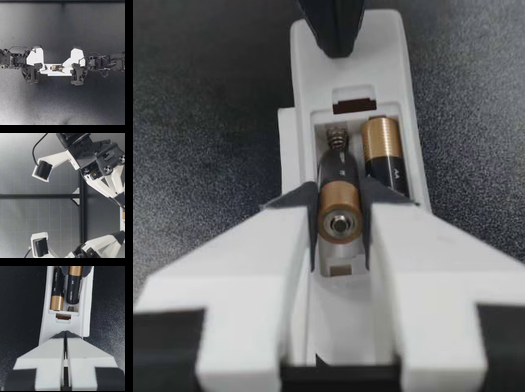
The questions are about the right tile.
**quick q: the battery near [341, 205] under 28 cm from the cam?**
yes

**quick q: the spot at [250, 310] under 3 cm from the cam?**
no

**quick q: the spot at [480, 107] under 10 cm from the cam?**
no

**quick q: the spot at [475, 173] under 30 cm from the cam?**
yes

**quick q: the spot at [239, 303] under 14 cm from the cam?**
yes

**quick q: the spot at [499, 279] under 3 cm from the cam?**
no

